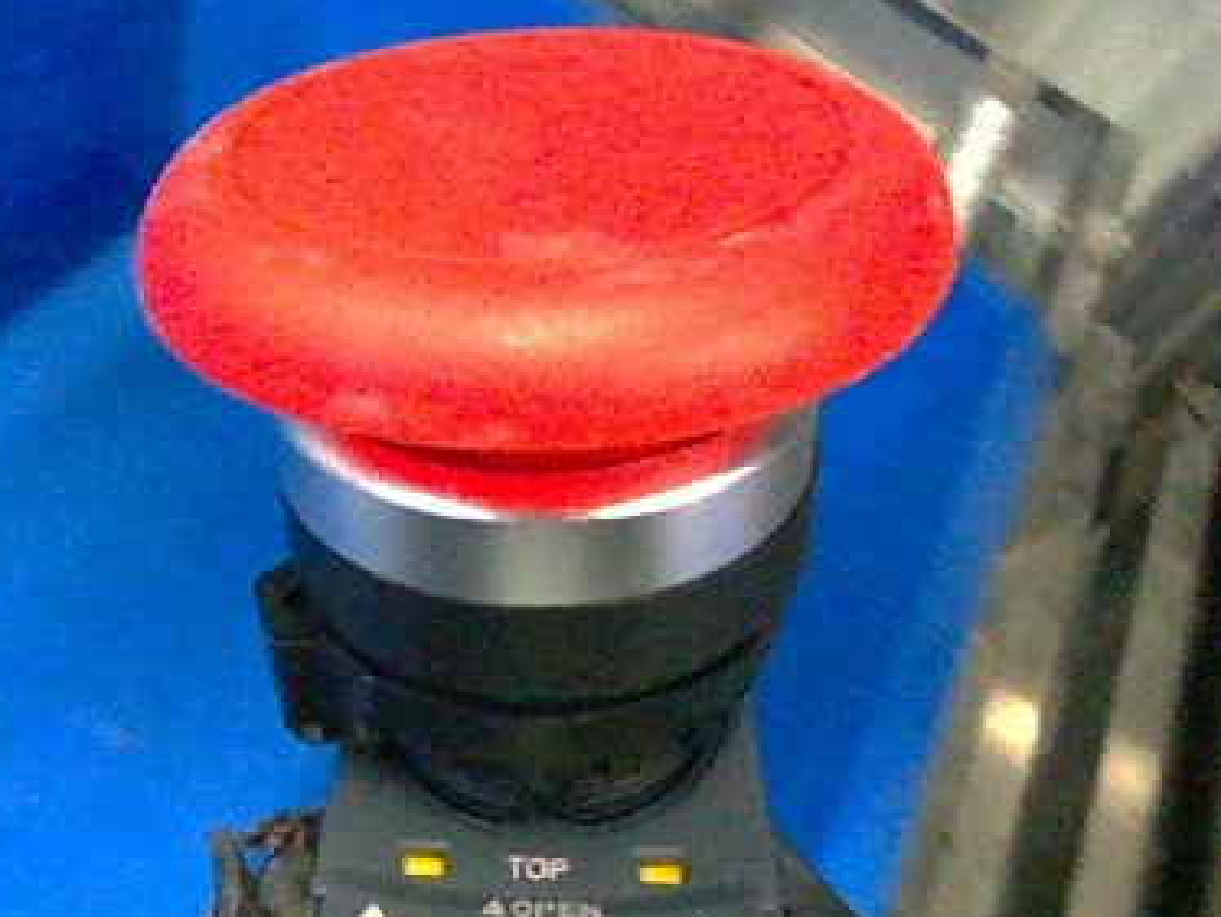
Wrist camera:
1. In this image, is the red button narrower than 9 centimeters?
Yep
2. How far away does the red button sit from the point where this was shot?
6.2 centimeters
